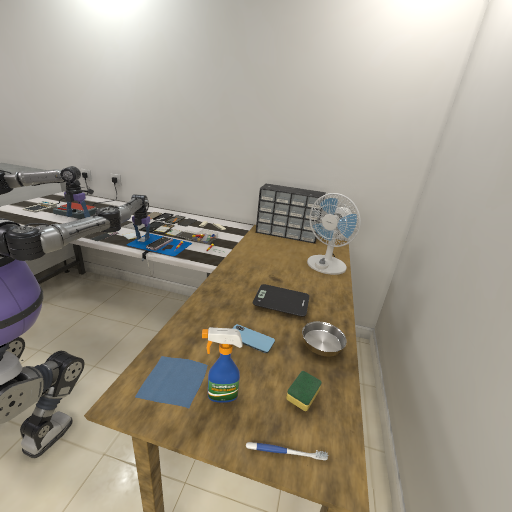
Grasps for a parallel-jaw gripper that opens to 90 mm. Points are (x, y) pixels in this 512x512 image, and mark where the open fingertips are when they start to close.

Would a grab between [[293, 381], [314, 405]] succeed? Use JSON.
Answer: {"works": true}

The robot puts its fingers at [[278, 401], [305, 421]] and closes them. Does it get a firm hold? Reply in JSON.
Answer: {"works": false, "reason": "misses"}

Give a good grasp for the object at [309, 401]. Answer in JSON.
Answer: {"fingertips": [[290, 383], [317, 401]]}

